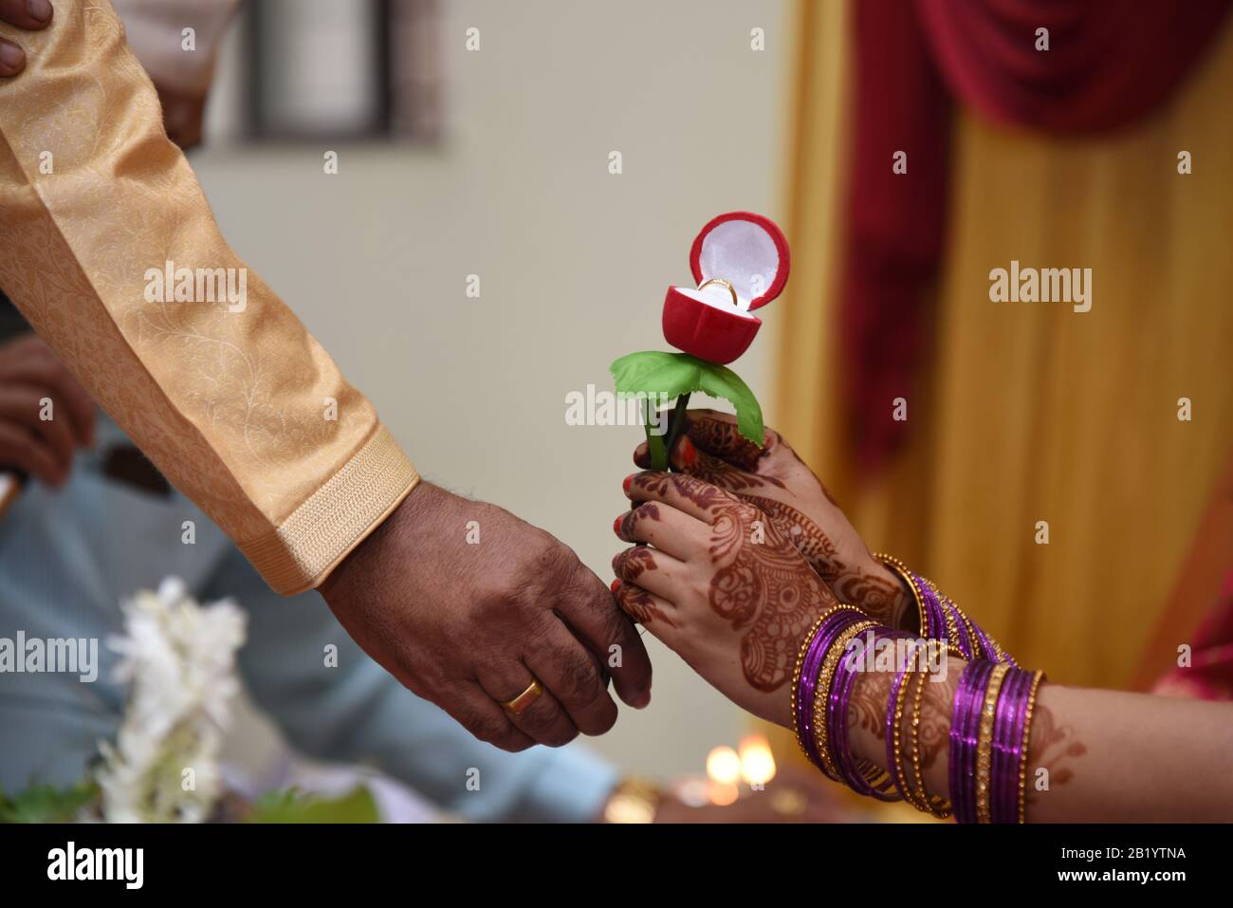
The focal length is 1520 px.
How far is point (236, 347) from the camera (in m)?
0.69
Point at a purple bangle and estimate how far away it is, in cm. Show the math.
Location: (841, 722)
Endpoints: (854, 638), (858, 793)
Size in pixels = sqrt((858 - 854)^2 + (793 - 638)^2) = 155 px
Physical size ≈ 6.6 cm
Distance = focal length * physical size / size in pixels = 1520 * 6.6 / 155 = 64.7 cm
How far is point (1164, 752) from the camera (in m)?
0.63
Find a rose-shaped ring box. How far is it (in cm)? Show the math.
Location: (714, 304)
Endpoints: (690, 354), (763, 217)
Size in pixels = sqrt((763 - 690)^2 + (354 - 217)^2) = 155 px
Physical size ≈ 6.6 cm
Distance = focal length * physical size / size in pixels = 1520 * 6.6 / 155 = 64.7 cm
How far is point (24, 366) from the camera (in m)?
0.91
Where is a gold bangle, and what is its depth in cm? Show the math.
Location: (986, 742)
Endpoints: (979, 822), (995, 665)
Size in pixels = sqrt((995 - 979)^2 + (822 - 665)^2) = 158 px
Physical size ≈ 6.6 cm
Distance = focal length * physical size / size in pixels = 1520 * 6.6 / 158 = 63.5 cm
